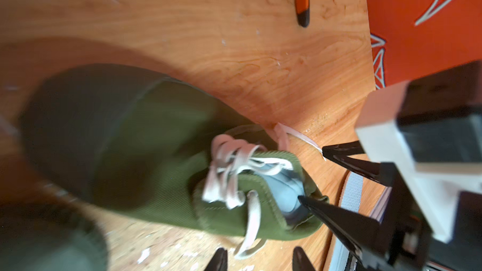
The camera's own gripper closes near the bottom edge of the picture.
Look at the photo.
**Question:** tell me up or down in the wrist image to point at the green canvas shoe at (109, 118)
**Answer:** up

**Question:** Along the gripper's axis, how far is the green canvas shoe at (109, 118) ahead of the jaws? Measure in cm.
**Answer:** 3.8 centimetres

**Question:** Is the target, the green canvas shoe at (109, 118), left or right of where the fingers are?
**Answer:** left

